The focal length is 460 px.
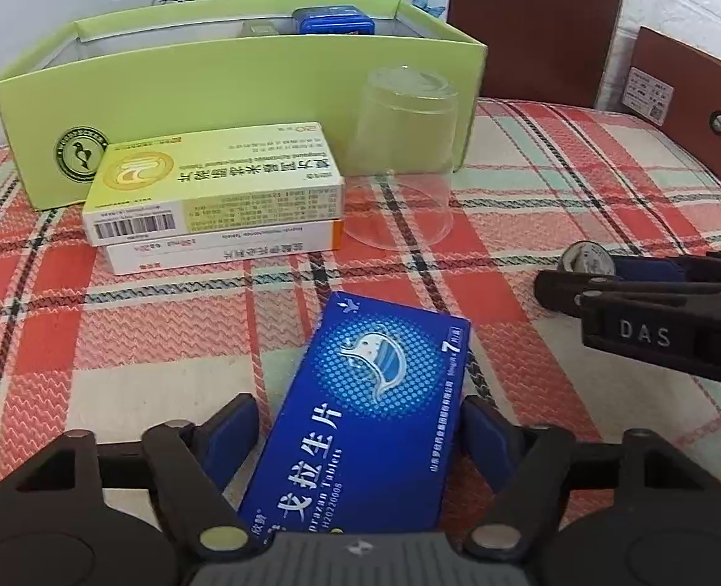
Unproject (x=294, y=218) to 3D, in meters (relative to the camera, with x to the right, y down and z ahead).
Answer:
(-0.030, -0.034, 0.207)

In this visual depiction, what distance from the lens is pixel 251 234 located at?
0.207m

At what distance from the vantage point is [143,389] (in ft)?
0.530

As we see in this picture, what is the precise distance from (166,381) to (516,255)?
186 mm

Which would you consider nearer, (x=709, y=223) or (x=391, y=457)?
(x=391, y=457)

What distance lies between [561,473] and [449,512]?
7.1cm

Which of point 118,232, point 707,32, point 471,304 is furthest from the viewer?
point 707,32

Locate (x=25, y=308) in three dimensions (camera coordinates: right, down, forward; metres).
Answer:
(-0.162, 0.008, 0.181)

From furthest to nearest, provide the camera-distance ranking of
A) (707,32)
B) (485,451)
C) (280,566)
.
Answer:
(707,32) > (485,451) > (280,566)

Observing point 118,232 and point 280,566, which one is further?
point 118,232

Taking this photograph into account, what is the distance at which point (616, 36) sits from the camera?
42.0 cm

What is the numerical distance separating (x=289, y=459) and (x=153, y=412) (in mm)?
61

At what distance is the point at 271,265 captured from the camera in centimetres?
21.5

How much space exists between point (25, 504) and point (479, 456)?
4.66 inches

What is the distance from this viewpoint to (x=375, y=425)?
14.0 cm

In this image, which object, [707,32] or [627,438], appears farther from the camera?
[707,32]

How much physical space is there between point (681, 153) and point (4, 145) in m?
0.660

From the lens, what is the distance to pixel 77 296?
0.190 meters

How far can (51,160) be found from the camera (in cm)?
21.1

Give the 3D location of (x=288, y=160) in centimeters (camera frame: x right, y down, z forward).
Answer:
(-3.4, -6.3, 21.0)

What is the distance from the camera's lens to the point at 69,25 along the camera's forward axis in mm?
263

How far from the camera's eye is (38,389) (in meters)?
0.154

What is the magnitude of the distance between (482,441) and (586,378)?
0.086m
